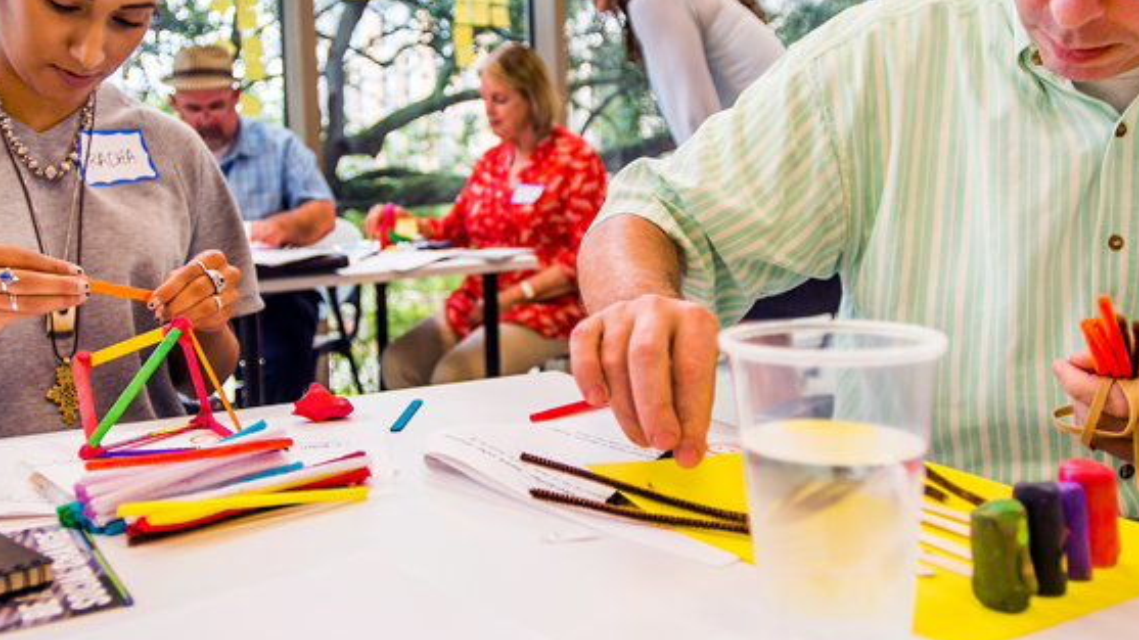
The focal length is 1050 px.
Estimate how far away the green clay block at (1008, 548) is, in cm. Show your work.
Edges: (1003, 498), (1005, 612)
True size ≈ 7.2 cm
Size in pixels = sqrt((1005 - 1003)^2 + (612 - 498)^2) = 114 px
Depth = focal length * true size / size in pixels = 1050 * 7.2 / 114 = 66.3 cm
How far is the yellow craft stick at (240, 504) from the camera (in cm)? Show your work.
Edges: (118, 515), (366, 494)
True size ≈ 20.3 cm
Size in pixels = sqrt((366 - 118)^2 + (515 - 494)^2) = 249 px
Depth = focal length * true size / size in pixels = 1050 * 20.3 / 249 = 85.6 cm
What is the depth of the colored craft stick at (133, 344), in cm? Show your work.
Edges: (89, 360), (166, 331)
True size ≈ 8.7 cm
Size in pixels = sqrt((166 - 89)^2 + (360 - 331)^2) = 82 px
Depth = focal length * true size / size in pixels = 1050 * 8.7 / 82 = 111.4 cm
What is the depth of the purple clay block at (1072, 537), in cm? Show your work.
Edges: (1071, 482), (1081, 580)
True size ≈ 6.6 cm
Size in pixels = sqrt((1081 - 1071)^2 + (580 - 482)^2) = 99 px
Depth = focal length * true size / size in pixels = 1050 * 6.6 / 99 = 70.0 cm
